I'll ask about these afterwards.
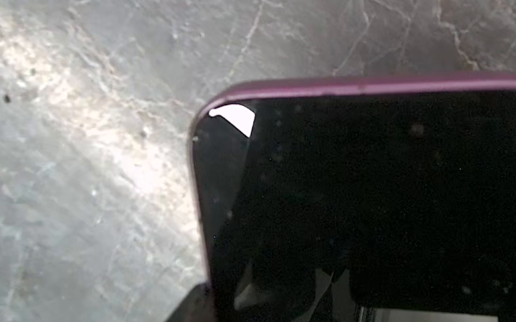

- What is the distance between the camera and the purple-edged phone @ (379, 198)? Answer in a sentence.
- I'd estimate 82 millimetres.
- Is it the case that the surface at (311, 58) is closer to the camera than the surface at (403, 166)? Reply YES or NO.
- NO
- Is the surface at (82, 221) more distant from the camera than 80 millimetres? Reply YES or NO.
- YES
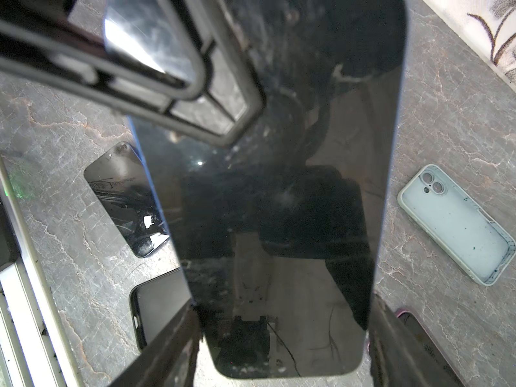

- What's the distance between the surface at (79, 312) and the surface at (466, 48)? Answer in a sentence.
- It's about 673 millimetres.
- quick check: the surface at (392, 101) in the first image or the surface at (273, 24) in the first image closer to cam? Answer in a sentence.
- That's the surface at (392, 101) in the first image.
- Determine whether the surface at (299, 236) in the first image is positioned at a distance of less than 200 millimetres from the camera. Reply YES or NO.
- YES
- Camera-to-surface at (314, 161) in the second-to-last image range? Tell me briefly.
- Estimated at 84 millimetres.
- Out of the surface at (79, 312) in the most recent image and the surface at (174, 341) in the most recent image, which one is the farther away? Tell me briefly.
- Probably the surface at (79, 312) in the most recent image.
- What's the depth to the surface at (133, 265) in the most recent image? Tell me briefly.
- 303 millimetres, roughly.
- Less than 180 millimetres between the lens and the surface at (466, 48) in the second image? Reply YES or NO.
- NO
